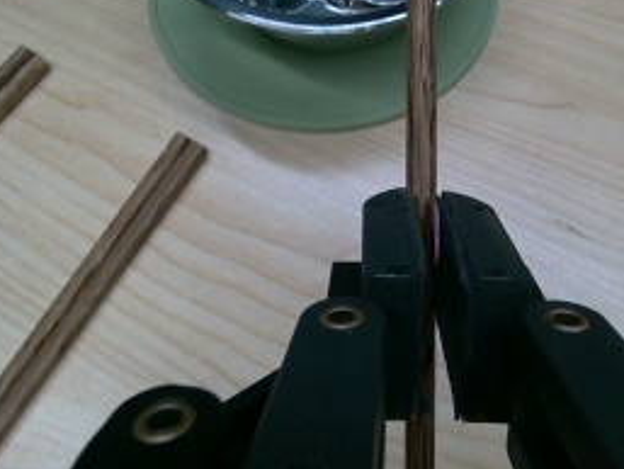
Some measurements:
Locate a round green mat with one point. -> (280, 83)
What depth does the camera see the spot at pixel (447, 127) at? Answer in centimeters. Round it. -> 21
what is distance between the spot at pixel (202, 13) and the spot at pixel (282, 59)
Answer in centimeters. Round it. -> 5
